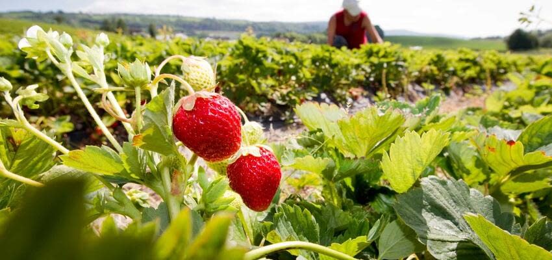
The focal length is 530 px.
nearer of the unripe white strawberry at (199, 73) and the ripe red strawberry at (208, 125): the ripe red strawberry
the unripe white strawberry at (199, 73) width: 16 mm
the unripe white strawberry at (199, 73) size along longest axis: 23 mm
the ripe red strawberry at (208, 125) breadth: 31 mm
